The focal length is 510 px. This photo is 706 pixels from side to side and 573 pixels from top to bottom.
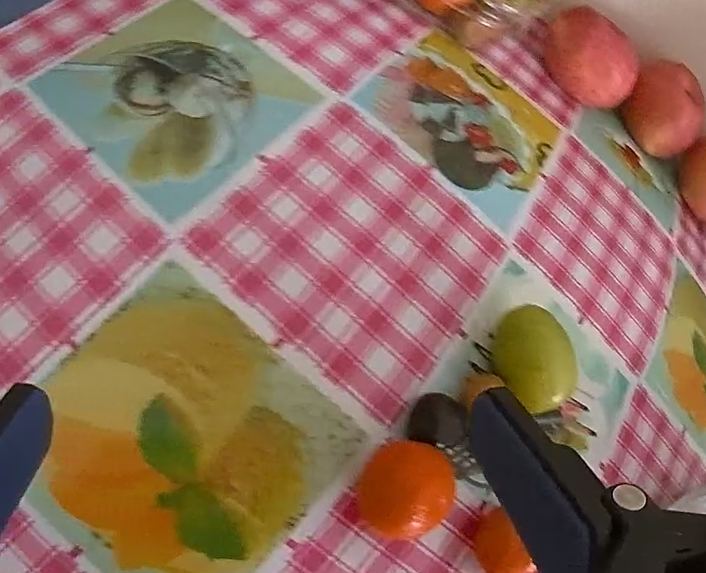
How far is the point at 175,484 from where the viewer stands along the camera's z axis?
0.575ft

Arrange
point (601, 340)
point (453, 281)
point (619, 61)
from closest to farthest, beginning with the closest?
point (453, 281)
point (601, 340)
point (619, 61)

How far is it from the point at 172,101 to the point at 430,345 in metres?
0.173

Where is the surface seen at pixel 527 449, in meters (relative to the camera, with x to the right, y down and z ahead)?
(0.034, 0.031, 0.091)

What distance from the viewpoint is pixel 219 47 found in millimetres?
251

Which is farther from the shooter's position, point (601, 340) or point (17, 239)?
point (601, 340)

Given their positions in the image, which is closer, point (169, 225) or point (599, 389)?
point (169, 225)

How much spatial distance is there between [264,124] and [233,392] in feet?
0.437

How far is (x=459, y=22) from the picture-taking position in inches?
12.24

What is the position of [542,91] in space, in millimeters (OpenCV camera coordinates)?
(147, -139, 341)

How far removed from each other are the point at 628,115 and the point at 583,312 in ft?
0.646

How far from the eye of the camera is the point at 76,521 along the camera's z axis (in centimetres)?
15.5

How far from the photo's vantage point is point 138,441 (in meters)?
0.176

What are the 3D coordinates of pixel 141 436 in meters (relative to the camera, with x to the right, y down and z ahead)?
(-0.079, 0.059, 0.176)

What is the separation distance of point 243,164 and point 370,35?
0.132 meters

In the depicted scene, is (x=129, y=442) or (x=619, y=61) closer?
(x=129, y=442)

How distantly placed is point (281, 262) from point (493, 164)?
0.481 feet

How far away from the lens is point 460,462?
0.221 meters

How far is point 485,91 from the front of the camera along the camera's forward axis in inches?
12.21

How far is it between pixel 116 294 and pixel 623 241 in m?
0.305

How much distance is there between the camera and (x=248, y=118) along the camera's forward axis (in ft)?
0.792

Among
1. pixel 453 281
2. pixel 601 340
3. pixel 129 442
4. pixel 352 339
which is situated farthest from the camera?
pixel 601 340

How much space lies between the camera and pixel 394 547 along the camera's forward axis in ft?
0.647
